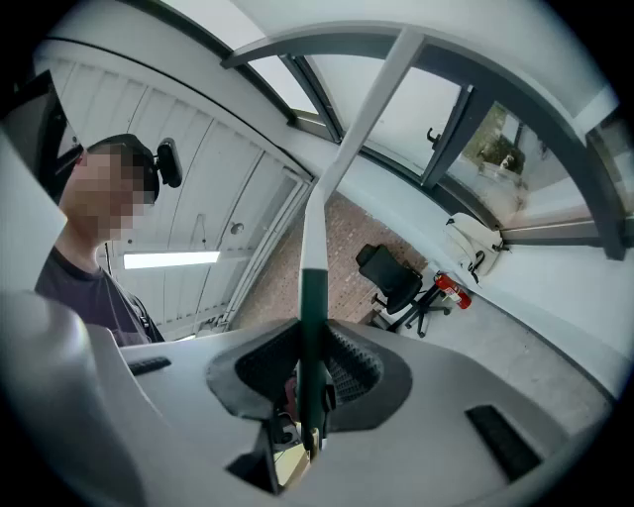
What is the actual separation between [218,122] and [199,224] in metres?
1.29

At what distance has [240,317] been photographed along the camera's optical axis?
3603mm

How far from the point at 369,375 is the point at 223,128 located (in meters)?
1.96

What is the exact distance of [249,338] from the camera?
0.07 metres

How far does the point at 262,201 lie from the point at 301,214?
0.71 meters

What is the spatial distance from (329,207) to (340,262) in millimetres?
911

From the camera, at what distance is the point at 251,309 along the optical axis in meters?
3.37

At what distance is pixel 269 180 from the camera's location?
2.13 m

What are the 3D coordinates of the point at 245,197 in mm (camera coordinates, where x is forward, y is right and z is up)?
(2020, -1022, 760)

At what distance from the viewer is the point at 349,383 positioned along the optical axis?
0.07 m

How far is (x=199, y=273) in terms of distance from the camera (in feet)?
7.31

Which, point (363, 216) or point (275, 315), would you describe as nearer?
point (363, 216)

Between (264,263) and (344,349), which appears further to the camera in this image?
(264,263)

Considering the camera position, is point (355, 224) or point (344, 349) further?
point (355, 224)

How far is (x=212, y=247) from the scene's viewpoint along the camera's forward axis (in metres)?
2.16

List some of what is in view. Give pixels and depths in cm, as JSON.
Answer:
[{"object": "green handle", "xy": [313, 307], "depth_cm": 9.9}]

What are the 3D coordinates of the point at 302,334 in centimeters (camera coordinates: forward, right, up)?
(9.7, -0.9, -6.0)

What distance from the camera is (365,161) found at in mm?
1117
